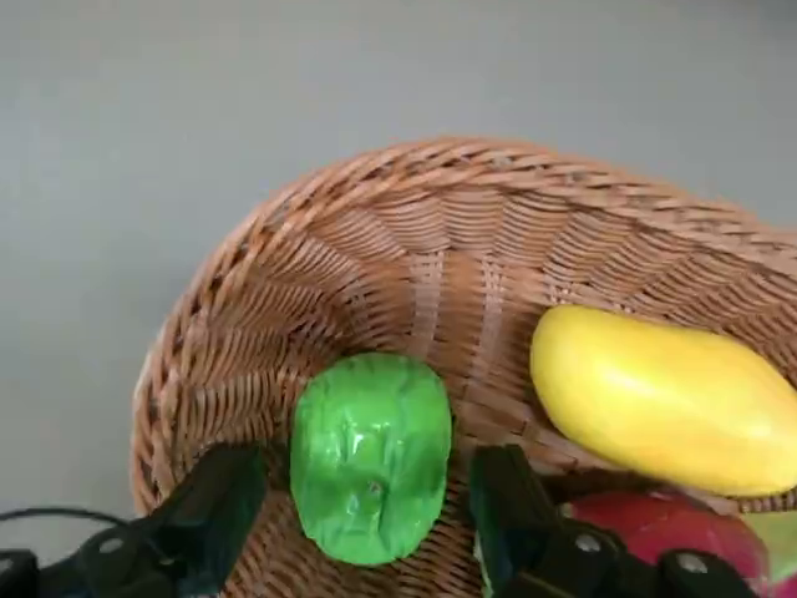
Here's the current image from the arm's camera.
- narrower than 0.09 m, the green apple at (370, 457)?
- yes
